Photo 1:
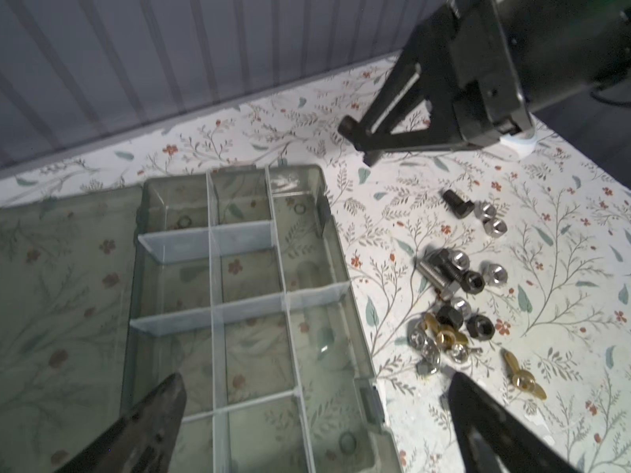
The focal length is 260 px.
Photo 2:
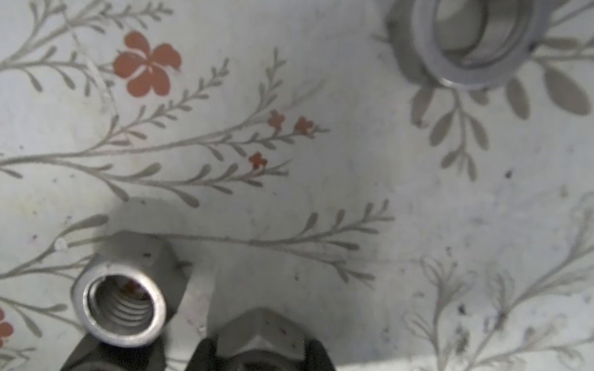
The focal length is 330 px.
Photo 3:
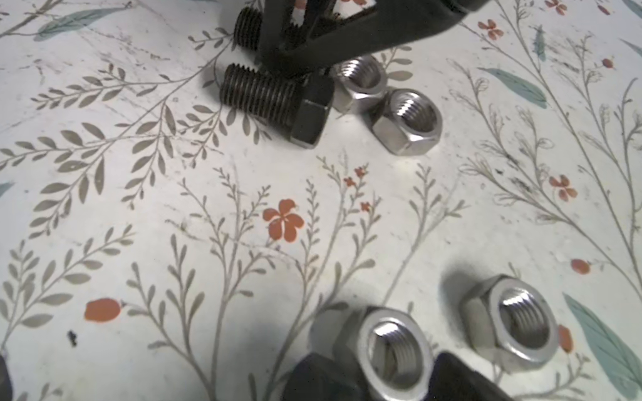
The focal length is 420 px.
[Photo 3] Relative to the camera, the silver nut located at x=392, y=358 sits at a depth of 5.8 in.
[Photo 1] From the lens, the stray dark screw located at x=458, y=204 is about 14.5 in away.
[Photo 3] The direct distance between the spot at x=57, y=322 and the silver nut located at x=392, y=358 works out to 4.0 in.
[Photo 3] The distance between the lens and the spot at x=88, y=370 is 4.3 in.
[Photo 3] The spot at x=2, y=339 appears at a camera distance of 4.0 in.
